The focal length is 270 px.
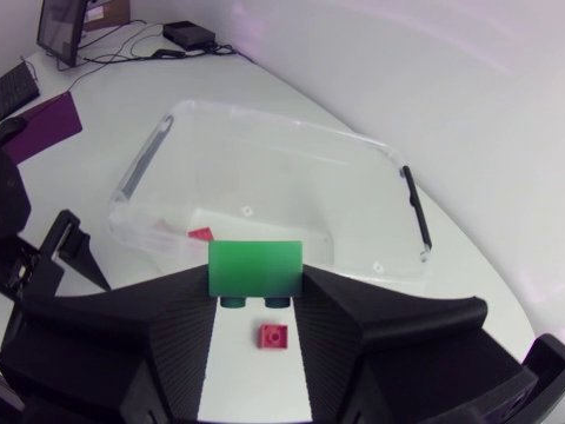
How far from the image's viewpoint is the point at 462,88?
1.316ft

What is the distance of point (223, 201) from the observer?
0.405 meters

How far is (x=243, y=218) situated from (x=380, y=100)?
0.421 m

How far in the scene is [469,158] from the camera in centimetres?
45.8

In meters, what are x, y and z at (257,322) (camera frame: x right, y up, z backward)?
(-0.030, -0.142, -0.324)

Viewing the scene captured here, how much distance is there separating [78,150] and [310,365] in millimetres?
566

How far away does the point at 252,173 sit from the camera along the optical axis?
0.368 m

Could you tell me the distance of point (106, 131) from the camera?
46.3 cm

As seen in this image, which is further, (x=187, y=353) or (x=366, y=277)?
(x=366, y=277)

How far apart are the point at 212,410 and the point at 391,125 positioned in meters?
0.637

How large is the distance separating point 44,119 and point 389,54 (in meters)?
0.841

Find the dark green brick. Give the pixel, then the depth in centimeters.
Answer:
(254,270), 9.5 centimeters

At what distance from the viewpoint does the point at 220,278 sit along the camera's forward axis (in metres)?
0.094

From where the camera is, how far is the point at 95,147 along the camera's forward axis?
430mm

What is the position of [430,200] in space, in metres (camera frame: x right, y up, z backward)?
(0.340, 0.022, -0.549)

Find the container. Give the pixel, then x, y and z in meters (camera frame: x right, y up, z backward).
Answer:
(279, 121), at (-0.002, 0.108, -0.309)

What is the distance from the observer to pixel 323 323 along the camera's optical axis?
69 millimetres

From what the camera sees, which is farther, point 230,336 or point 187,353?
point 230,336
